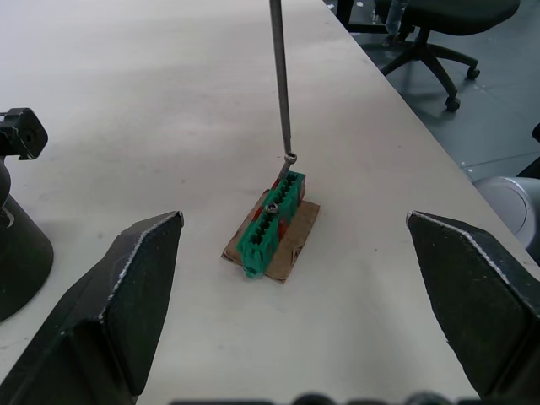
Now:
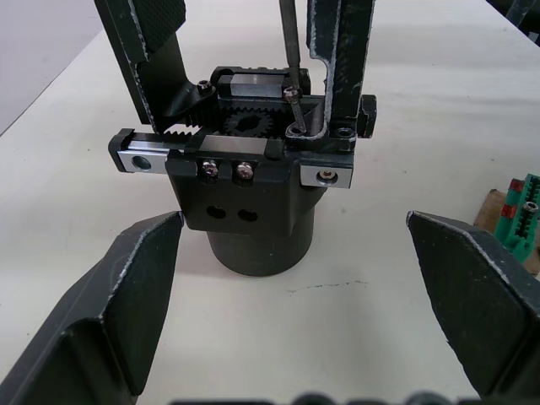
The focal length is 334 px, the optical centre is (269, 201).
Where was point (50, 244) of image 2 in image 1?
out of view
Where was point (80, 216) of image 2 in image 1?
out of view
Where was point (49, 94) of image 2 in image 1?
out of view
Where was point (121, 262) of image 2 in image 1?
on the gripper
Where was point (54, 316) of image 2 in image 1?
on the gripper
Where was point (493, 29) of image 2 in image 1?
[319, 23]
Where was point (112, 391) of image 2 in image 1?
on the gripper
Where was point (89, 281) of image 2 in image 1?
on the gripper
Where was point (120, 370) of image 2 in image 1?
on the gripper
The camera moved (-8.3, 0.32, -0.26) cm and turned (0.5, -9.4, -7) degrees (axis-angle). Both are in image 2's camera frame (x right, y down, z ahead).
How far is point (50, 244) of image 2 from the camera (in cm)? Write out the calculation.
Same point in image 1: out of view, so can't triangulate
Estimated depth ≈ 14.8 cm
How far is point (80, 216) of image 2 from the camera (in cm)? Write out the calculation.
Same point in image 1: out of view, so can't triangulate
Estimated depth ≈ 15.8 cm
